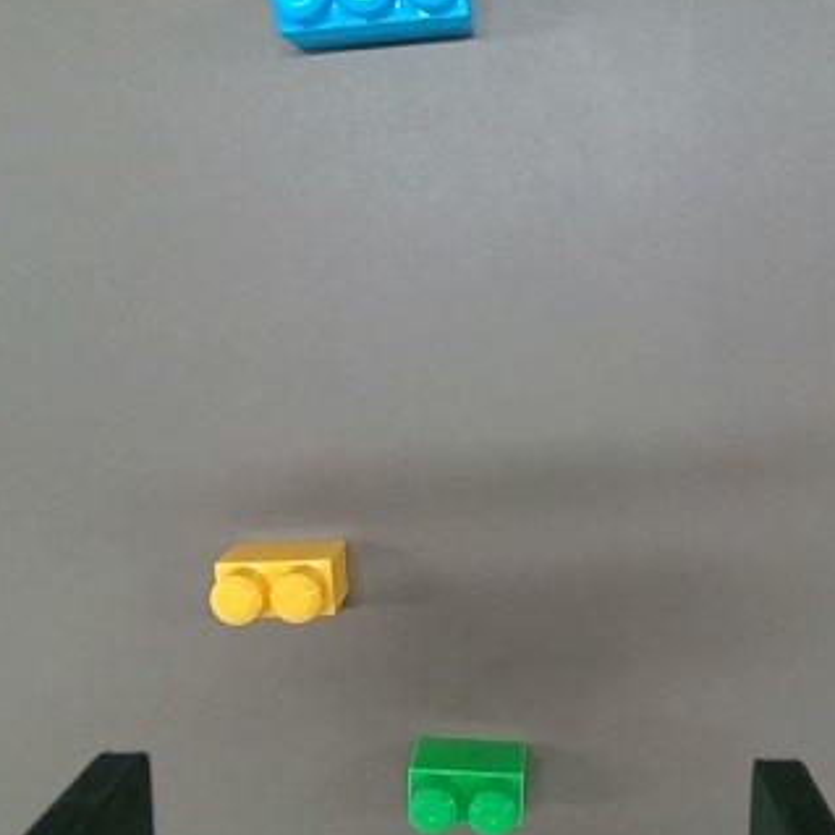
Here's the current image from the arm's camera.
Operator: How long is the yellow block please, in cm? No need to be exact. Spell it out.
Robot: seven centimetres
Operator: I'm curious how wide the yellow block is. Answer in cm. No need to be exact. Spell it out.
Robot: four centimetres
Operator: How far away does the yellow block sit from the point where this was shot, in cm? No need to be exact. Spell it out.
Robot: fifty-two centimetres
